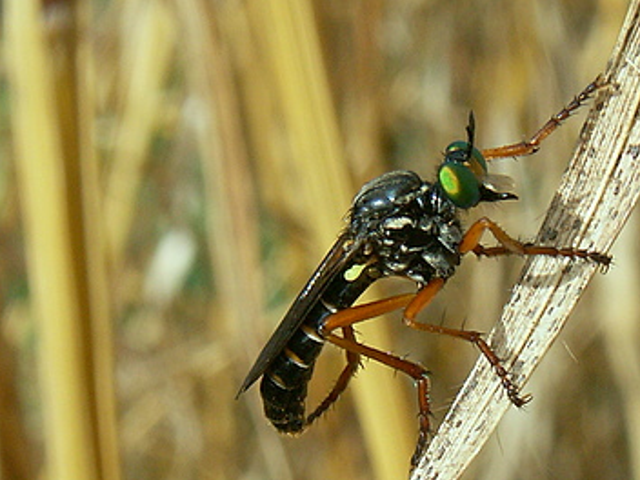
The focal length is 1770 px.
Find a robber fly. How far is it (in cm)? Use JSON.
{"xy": [406, 251], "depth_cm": 7.3}
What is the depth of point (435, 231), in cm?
7.2
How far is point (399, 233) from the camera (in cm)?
7.2
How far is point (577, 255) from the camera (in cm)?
5.1
